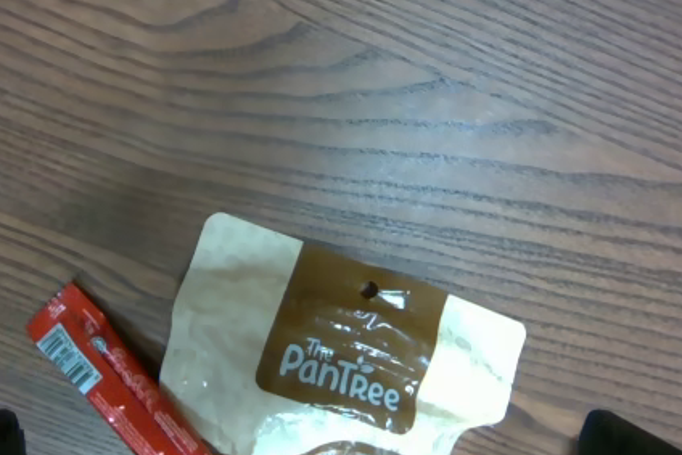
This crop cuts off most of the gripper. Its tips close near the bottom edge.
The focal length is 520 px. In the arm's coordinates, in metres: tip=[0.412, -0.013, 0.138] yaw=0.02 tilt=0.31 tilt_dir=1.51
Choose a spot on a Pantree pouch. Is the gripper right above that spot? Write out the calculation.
Pantree pouch: pixel (333, 368)
Spot straight below the gripper: (280, 290)
Offset right in the image ≈ 0.022 m
Offset up in the image ≈ -0.031 m
Image right, in the arm's axes = (cos(yaw), sin(yaw)) = (cos(0.02), sin(0.02)) = (1.000, 0.020)
Image up, in the arm's axes = (-sin(yaw), cos(yaw)) = (-0.020, 1.000)
Move = offset right × image right + offset up × image up = 0.022 × (1.000, 0.020) + (-0.031) × (-0.020, 1.000) = (0.023, -0.031) m
New position = tip + move = (0.412, -0.013) + (0.023, -0.031) = (0.435, -0.044) m
Distance to move = √(0.023² + (-0.031)²) = 0.039 m
Lined up (within 0.02 m)? 0.039 ≥ 0.02, so no
